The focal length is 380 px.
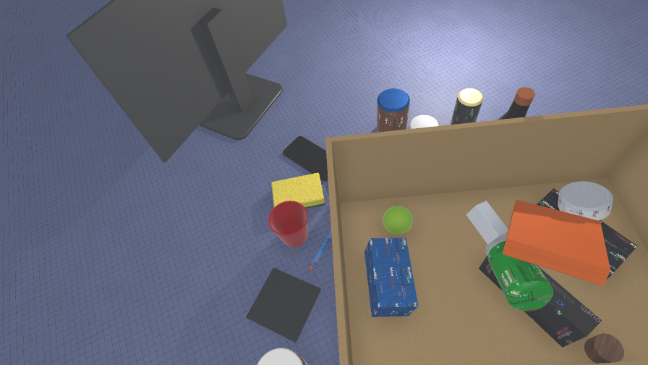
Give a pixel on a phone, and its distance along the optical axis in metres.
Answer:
(308,156), 0.934 metres

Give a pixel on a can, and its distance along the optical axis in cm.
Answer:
(586,200), 70.6 cm

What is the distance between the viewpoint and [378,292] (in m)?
0.667

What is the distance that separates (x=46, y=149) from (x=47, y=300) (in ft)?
1.502

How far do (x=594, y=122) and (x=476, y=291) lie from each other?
367 millimetres

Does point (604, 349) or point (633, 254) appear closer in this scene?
point (604, 349)

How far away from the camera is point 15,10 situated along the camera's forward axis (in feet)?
4.881

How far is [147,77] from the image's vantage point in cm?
76.1

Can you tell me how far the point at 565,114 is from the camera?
65.9 centimetres

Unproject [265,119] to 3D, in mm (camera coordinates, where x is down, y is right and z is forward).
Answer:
(-169, -159, 1029)

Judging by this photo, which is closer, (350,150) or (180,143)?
(350,150)

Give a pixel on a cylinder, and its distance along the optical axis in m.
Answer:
(604, 349), 0.620 m

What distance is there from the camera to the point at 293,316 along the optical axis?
729 millimetres

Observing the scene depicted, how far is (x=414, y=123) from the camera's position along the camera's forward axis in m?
0.810

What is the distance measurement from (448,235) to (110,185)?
0.820m

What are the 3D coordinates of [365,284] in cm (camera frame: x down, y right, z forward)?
(20.1, 8.2, 75.3)

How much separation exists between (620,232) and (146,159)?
1090mm

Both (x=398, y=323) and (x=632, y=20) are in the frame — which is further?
(x=632, y=20)

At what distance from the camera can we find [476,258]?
758mm

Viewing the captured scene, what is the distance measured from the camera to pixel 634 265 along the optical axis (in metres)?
0.719
